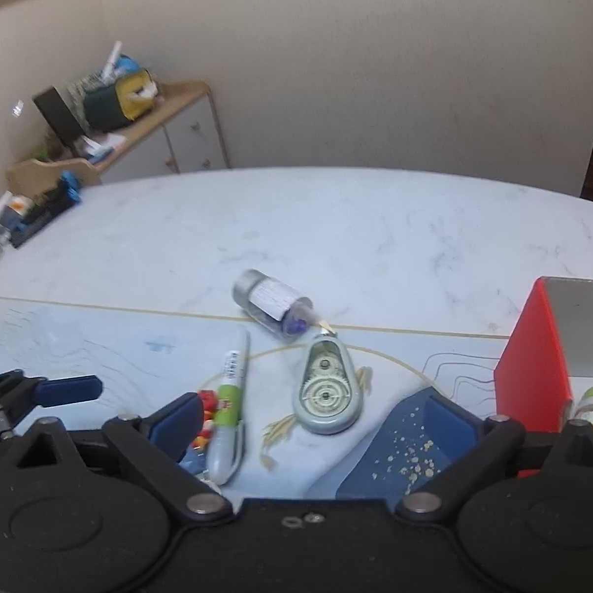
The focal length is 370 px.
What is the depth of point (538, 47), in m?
0.70
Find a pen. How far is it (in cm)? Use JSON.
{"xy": [230, 400], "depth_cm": 26.9}
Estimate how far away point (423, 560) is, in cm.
4.3
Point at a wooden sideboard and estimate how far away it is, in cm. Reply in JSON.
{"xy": [151, 119], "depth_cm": 83.4}
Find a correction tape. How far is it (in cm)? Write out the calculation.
Location: (328, 390)
Edge pixels: (301, 375), (363, 393)
Apparent span = sqrt((363 - 301)^2 + (393 - 375)^2) = 65 px
True span: about 4.9 cm
Depth = focal length * true span / apparent span = 370 * 4.9 / 65 = 27.9 cm
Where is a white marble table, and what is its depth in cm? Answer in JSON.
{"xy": [348, 222], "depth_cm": 42.9}
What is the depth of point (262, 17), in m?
0.81
